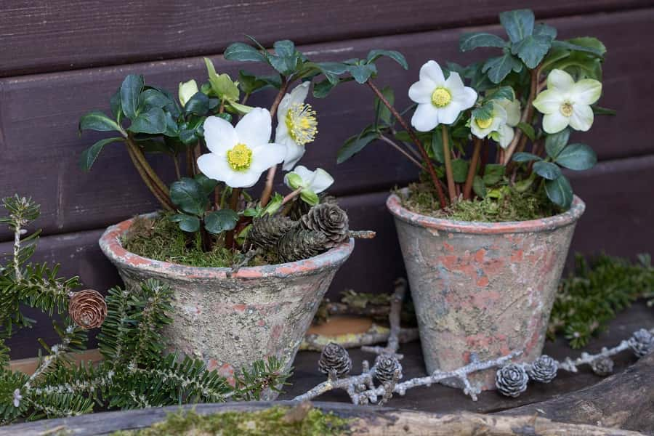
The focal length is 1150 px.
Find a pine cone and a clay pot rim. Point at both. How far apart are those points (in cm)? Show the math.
Pine cone: pixel (301, 245), depth ≈ 82.9 cm
Clay pot rim: pixel (216, 272), depth ≈ 80.2 cm
Difference across the image ≈ 6.1 cm
Depth difference = 82.9 − 80.2 = 2.7 cm
Distance = √(difference across the image² + depth difference²) = √(6.1² + 2.7²) = 6.7 cm
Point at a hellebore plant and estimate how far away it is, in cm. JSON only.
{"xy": [223, 140], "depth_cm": 83.2}
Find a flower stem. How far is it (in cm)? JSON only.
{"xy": [415, 142], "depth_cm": 91.7}
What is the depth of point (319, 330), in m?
1.025
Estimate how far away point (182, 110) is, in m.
0.868
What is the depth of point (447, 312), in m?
0.922
